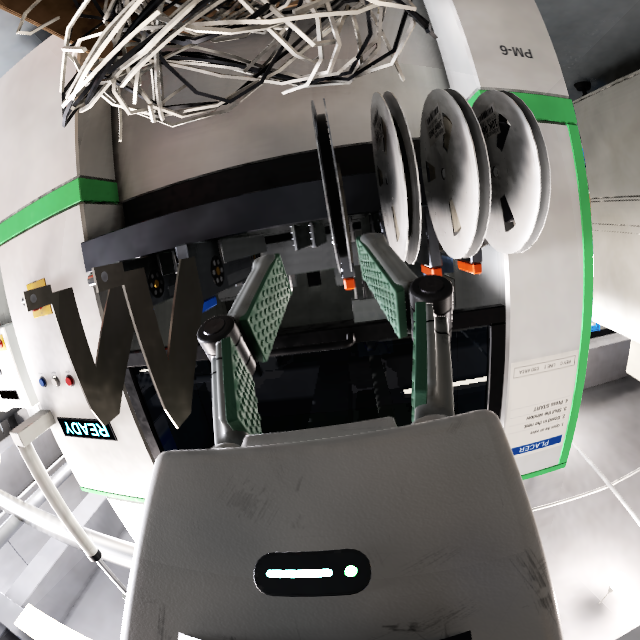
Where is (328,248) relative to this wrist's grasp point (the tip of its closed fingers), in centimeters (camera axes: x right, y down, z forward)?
(2.2, -17.7, 75.1)

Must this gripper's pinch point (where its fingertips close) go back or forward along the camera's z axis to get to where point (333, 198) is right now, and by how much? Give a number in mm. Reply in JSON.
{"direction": "forward", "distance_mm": 94}

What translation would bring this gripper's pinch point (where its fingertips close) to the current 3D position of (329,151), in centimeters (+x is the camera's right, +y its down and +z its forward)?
(0.6, -11.2, 8.3)

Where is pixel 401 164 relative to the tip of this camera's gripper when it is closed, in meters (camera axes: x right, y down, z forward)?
(0.059, -0.094, 0.066)

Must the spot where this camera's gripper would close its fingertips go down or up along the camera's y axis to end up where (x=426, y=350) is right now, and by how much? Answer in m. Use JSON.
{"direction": "down", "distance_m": 0.030}

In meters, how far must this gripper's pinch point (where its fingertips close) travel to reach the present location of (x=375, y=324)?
0.376

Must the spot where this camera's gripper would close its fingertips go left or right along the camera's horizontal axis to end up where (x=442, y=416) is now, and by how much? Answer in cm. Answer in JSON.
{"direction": "right", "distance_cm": 2.8}

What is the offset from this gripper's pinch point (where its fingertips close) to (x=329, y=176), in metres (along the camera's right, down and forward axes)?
(0.006, -0.091, 0.087)

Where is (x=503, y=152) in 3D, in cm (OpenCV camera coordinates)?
(18.0, -16.4, 26.4)

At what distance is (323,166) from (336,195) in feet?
0.084

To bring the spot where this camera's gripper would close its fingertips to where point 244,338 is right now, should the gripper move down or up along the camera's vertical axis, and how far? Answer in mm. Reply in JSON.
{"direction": "down", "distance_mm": 29}

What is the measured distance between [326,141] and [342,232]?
0.255ft

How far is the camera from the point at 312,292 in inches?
79.64

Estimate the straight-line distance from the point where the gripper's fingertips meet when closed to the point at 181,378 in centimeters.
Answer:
28.0

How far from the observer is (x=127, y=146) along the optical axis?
1.971 ft

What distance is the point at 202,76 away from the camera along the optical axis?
0.551m

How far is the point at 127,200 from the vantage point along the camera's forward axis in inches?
25.07

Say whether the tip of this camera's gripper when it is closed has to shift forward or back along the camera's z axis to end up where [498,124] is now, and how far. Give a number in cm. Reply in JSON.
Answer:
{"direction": "forward", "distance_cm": 9.8}

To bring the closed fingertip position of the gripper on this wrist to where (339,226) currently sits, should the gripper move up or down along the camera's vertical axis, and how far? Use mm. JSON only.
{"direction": "up", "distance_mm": 56}
